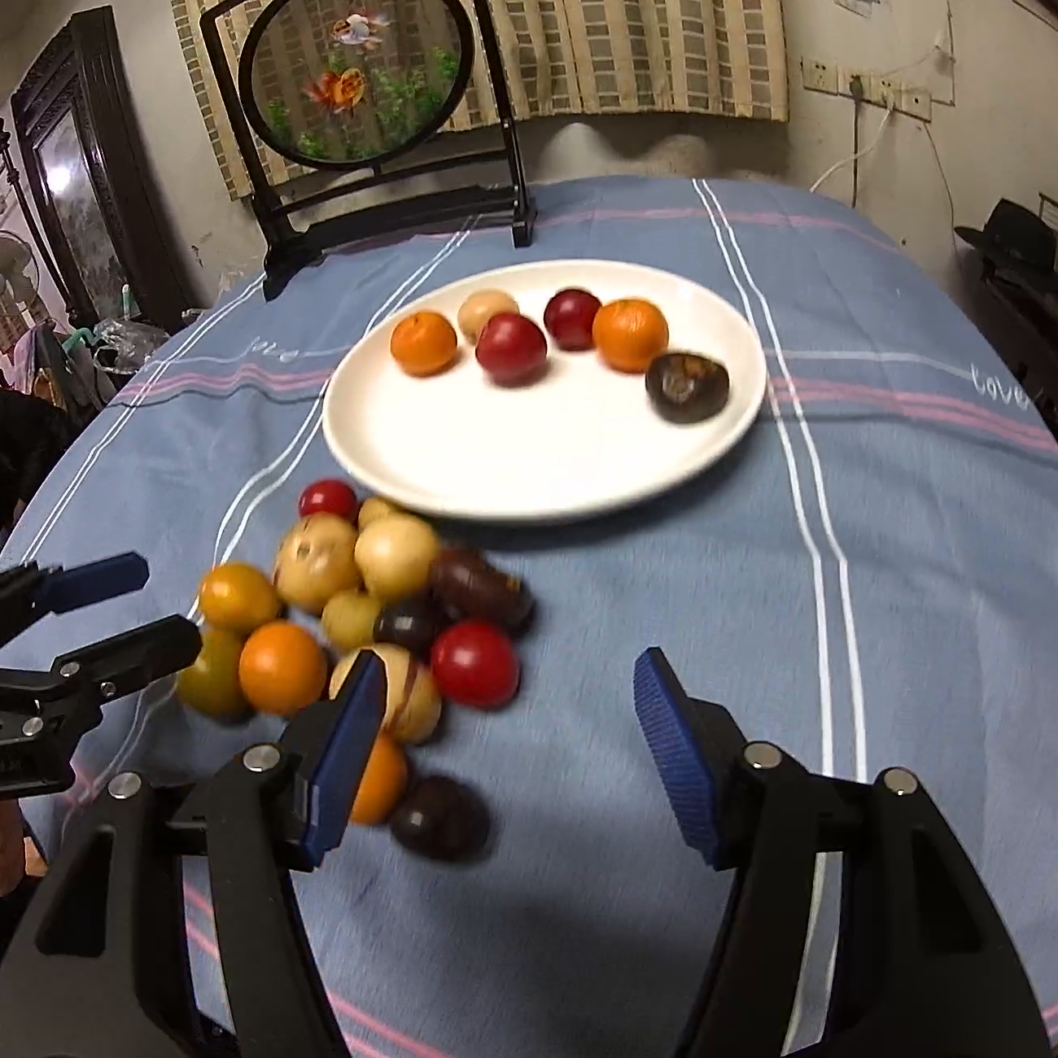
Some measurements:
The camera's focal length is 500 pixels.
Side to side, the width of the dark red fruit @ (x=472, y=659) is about 29 millimeters.
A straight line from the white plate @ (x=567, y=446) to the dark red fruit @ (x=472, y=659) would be 132 millimeters long.
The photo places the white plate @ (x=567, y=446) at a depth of 255 millimeters.
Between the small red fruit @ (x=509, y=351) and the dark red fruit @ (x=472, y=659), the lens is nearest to the dark red fruit.
